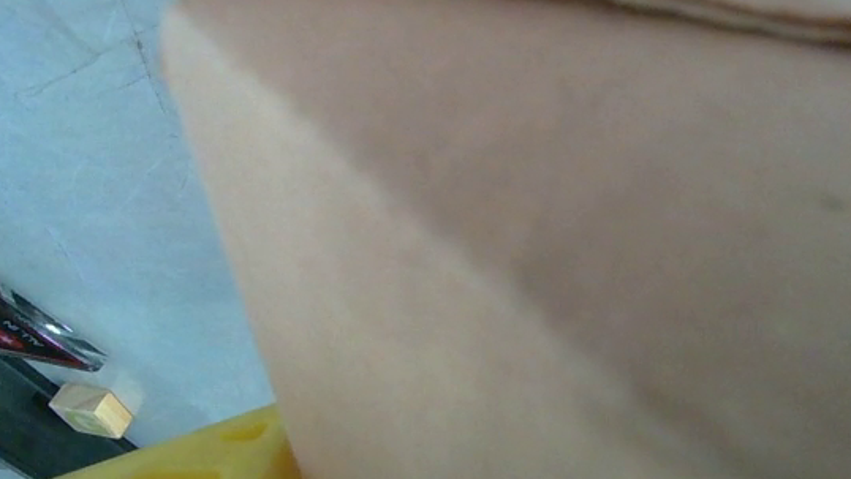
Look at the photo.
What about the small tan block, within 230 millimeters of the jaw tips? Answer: no
